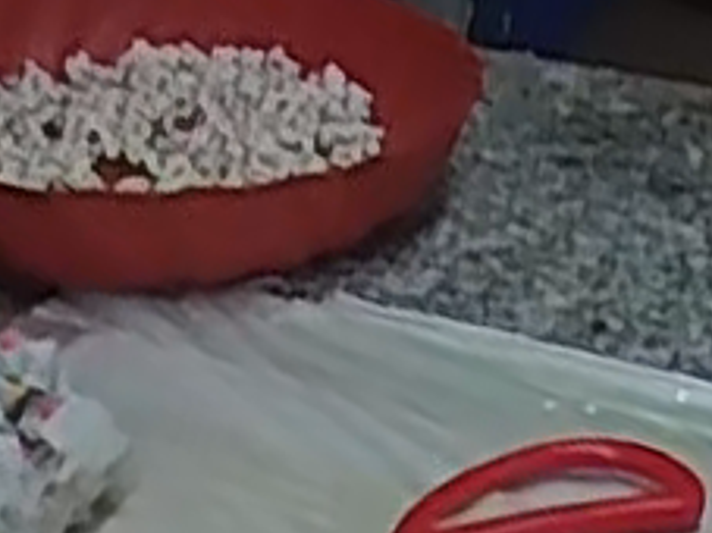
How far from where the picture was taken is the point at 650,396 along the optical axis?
60.4cm

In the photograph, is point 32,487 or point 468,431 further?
point 468,431

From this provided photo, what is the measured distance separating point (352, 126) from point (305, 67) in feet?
0.16

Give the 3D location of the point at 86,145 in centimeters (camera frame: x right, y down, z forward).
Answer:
(-10.4, -4.7, 75.8)

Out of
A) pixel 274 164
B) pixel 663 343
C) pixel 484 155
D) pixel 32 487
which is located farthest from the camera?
pixel 484 155

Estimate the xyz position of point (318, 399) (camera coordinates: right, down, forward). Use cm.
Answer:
(-1.1, 4.0, 59.2)

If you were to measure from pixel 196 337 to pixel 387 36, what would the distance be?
0.21 m

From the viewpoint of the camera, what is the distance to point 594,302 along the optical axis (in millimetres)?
670

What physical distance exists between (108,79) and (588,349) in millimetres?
280

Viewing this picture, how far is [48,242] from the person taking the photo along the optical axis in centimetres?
63.1

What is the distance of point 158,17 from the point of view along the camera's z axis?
0.84m

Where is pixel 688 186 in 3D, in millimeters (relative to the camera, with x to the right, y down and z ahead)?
(133, -32, 772)

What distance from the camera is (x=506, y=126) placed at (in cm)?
82.3

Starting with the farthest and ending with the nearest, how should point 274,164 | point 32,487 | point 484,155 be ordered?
point 484,155
point 274,164
point 32,487

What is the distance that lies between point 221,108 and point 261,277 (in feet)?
0.47

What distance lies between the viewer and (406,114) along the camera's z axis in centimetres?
75.7

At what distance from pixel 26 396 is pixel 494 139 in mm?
327

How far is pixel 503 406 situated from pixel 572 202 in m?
0.17

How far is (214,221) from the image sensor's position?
63.4 cm

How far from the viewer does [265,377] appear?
606mm

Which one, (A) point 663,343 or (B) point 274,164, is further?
(B) point 274,164

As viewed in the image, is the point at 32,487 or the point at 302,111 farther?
the point at 302,111

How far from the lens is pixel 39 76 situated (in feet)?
2.70
